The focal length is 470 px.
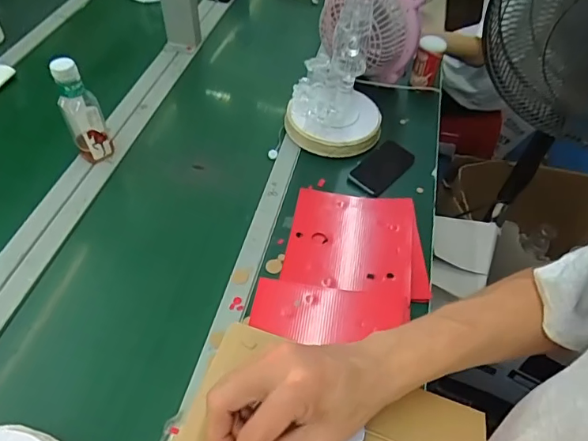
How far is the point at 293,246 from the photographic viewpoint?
0.842m

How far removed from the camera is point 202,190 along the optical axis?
102.1 centimetres

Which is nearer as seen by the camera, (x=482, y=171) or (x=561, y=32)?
(x=561, y=32)

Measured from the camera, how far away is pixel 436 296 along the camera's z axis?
0.920 meters

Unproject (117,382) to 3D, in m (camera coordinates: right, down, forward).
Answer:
(-0.312, 0.286, 0.846)

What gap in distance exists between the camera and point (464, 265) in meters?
0.955

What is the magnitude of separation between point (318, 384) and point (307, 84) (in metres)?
0.857

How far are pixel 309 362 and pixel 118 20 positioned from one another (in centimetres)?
160.3

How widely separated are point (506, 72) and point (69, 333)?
0.833 metres

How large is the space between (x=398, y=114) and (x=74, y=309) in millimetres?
878

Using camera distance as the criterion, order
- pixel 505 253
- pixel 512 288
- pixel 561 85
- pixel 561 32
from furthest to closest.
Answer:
1. pixel 505 253
2. pixel 561 85
3. pixel 561 32
4. pixel 512 288

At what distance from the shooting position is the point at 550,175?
136.1 cm

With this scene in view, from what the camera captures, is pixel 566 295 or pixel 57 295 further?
pixel 57 295

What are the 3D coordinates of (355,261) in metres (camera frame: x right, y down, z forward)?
(0.109, 0.072, 0.820)

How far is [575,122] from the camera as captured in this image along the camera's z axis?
0.691 meters

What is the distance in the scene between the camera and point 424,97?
46.43 inches

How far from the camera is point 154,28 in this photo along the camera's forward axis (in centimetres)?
154.3

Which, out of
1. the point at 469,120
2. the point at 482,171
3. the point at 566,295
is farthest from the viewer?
the point at 469,120

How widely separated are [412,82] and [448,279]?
50.6cm

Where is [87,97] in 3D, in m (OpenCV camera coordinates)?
(-0.382, -0.228, 0.880)

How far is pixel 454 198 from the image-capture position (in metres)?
1.376

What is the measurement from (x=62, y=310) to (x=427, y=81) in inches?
36.56

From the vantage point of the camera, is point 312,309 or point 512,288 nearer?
point 512,288
